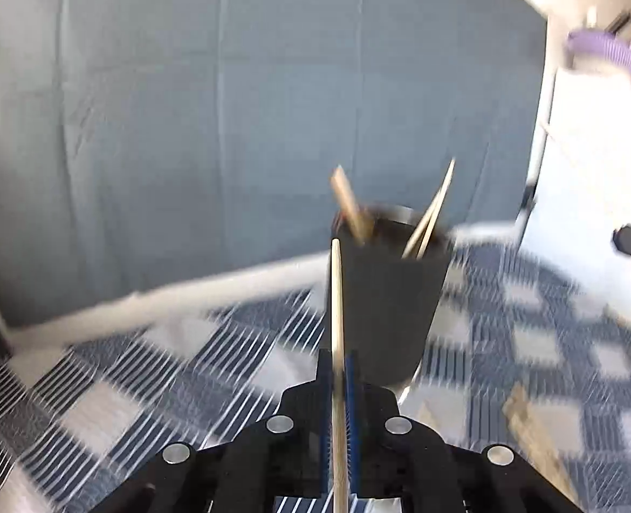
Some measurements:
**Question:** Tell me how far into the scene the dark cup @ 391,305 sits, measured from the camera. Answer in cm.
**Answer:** about 25.5 centimeters

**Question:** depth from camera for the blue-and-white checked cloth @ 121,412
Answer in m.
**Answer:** about 0.260 meters

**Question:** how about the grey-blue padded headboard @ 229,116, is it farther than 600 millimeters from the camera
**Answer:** no

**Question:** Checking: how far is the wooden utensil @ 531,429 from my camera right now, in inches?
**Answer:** about 10.1 inches

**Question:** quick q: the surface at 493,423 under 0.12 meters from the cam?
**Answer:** no

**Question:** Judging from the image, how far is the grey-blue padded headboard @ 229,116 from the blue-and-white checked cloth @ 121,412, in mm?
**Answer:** about 357 millimeters

